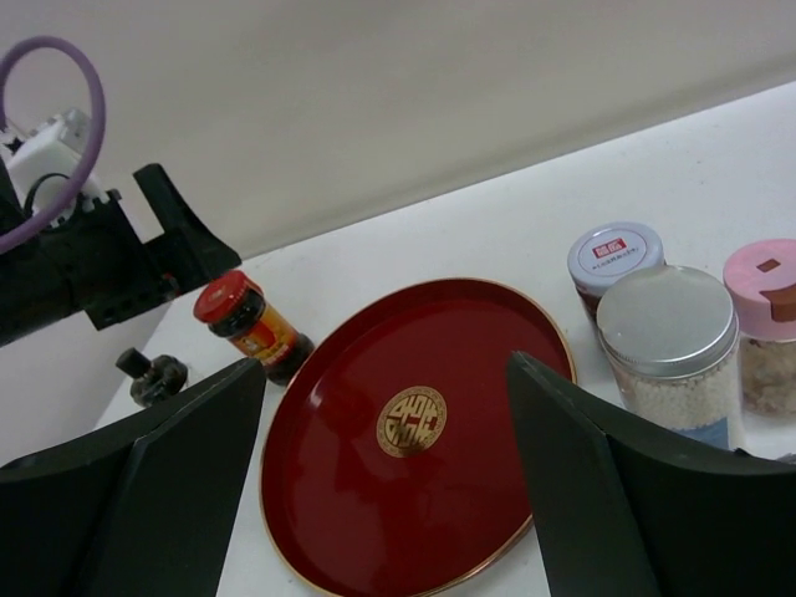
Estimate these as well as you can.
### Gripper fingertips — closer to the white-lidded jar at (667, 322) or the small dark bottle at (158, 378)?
white-lidded jar

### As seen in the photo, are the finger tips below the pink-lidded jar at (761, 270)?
yes

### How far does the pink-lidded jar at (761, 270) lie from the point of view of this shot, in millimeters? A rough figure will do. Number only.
258

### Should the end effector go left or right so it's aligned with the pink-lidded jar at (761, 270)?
right

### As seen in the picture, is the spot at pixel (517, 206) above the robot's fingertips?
yes

